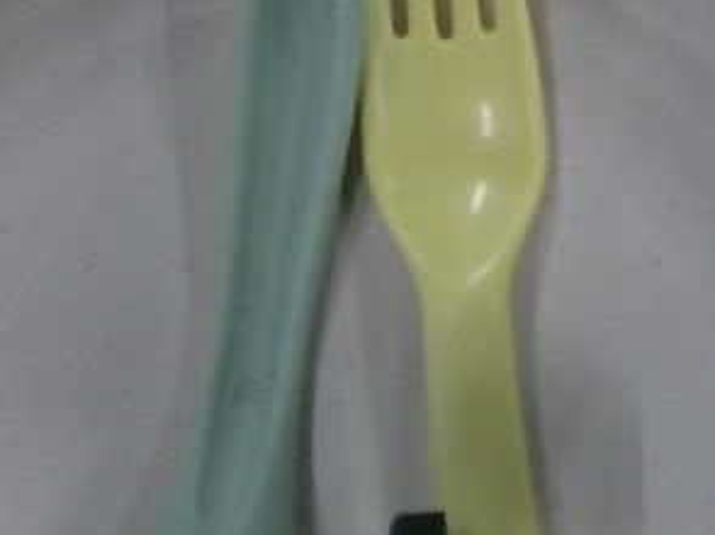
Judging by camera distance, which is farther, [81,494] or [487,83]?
[81,494]

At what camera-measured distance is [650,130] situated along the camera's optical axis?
0.158 metres

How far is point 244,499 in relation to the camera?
169 mm

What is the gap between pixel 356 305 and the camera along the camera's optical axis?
16.6 centimetres

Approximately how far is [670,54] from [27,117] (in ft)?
0.298

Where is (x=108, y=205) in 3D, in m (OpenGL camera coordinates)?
(-0.035, 0.009, -0.166)

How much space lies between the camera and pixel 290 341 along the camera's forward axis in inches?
6.49

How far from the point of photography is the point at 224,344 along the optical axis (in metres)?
0.165

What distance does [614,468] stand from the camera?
0.550 feet

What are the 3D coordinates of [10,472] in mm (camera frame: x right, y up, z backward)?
(-50, -30, -175)

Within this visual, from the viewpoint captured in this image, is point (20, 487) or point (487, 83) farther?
point (20, 487)

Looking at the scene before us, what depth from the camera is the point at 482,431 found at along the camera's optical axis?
0.532 ft

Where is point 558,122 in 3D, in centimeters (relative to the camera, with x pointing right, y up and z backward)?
(2.9, 2.1, -15.9)

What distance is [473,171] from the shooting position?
0.155 m

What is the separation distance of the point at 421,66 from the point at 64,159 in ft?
0.173

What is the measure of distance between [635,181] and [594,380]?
30 mm

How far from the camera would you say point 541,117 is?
153 millimetres

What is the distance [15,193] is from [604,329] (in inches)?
3.40

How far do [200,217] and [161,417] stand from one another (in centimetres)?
3.0

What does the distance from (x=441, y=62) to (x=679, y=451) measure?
68mm
